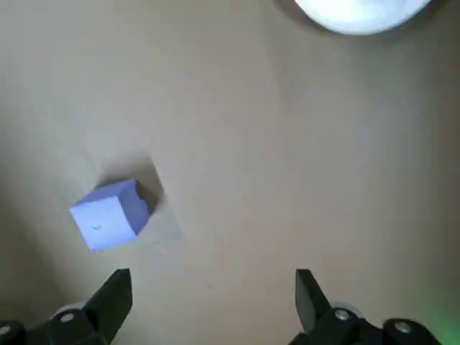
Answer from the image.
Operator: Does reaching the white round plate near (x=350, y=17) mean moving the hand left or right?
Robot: Right
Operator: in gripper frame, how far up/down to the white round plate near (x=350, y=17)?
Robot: 20.4 cm up
